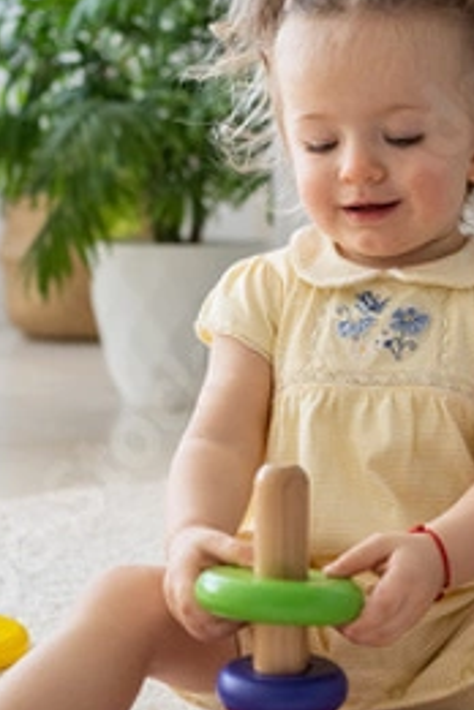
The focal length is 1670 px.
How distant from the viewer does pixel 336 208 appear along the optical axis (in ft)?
3.25

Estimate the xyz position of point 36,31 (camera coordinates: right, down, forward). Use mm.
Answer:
(-310, -504, 2605)

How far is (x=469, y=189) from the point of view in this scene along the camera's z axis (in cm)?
106

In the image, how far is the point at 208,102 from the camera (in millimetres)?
2379

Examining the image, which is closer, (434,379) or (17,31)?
(434,379)

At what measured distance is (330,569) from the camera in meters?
0.82

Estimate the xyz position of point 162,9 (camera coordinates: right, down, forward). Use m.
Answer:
(-0.11, -0.51, 2.44)

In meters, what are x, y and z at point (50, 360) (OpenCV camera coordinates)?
(-0.36, 0.01, 3.23)

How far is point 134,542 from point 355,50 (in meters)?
0.70

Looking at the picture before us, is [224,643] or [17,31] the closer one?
[224,643]

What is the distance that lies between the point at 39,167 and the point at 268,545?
1696mm

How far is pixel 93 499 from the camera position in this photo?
5.72ft

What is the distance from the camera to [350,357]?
3.31 feet

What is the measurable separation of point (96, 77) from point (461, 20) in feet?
5.41

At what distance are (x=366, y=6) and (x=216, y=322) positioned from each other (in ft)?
0.73

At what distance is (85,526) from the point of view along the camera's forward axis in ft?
5.30

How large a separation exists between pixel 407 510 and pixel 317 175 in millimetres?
203

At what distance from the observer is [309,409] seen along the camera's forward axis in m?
1.00

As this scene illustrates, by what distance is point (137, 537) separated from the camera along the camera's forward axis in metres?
1.57

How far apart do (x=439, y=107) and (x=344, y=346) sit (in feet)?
0.51
